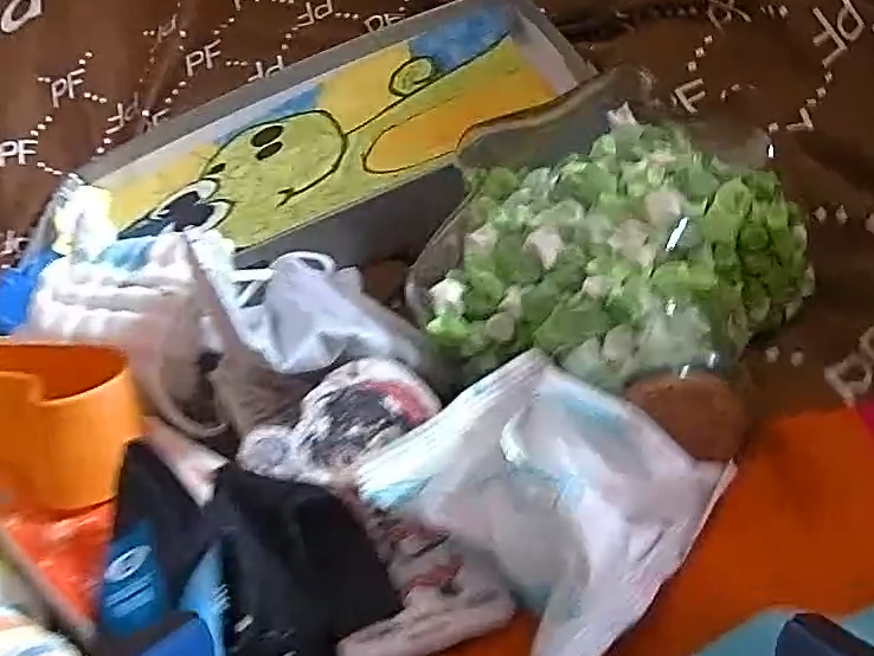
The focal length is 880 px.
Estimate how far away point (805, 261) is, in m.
0.291
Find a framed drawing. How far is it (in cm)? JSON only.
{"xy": [354, 143], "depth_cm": 51.8}
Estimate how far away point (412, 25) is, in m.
0.567
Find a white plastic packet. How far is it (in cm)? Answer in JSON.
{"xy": [567, 499], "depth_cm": 22.0}
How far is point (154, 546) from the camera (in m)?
0.235
